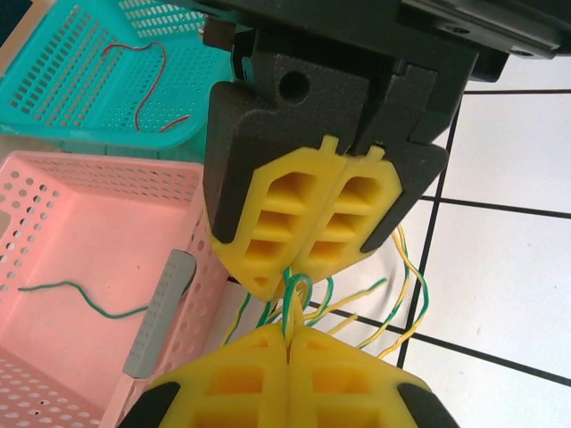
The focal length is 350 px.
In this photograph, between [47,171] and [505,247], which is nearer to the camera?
[505,247]

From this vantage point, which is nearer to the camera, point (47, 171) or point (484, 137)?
point (484, 137)

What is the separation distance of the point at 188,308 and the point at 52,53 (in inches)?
16.20

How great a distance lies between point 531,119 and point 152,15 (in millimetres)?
473

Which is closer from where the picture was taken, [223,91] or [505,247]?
[223,91]

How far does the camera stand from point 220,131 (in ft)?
0.267

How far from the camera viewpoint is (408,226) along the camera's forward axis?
0.860 ft

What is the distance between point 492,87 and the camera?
0.281m

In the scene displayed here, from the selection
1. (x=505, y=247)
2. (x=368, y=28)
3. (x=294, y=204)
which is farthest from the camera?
(x=505, y=247)

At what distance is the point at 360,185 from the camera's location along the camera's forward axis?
92 millimetres

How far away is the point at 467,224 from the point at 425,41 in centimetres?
21.2

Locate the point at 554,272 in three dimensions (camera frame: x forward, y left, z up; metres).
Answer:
(0.214, -0.166, -0.035)

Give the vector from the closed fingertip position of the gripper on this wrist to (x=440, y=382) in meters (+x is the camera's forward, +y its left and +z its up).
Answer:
(0.121, -0.095, -0.068)

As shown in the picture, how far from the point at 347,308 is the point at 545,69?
9.39 inches

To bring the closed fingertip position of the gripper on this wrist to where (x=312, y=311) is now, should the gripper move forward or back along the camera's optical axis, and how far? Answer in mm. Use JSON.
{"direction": "forward", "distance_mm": 169}

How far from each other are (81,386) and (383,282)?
28.2 cm

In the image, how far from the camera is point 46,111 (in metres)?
0.450

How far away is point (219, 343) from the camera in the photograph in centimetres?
28.4

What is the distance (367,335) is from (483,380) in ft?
0.236

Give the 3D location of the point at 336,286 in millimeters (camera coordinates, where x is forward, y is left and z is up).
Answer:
(265, -40, -53)

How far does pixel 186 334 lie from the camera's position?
10.24 inches

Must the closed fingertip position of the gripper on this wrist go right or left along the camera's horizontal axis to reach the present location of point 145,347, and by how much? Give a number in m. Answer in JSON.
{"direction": "left", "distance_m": 0.084}

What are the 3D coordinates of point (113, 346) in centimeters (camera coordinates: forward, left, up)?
(31.9, 15.5, -11.9)

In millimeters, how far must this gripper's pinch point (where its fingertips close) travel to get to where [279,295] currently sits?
24

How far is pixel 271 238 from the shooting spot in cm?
9.4

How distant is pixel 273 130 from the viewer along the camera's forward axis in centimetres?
7.1

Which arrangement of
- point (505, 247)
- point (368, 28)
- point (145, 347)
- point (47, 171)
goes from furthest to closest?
point (47, 171) > point (505, 247) > point (145, 347) > point (368, 28)
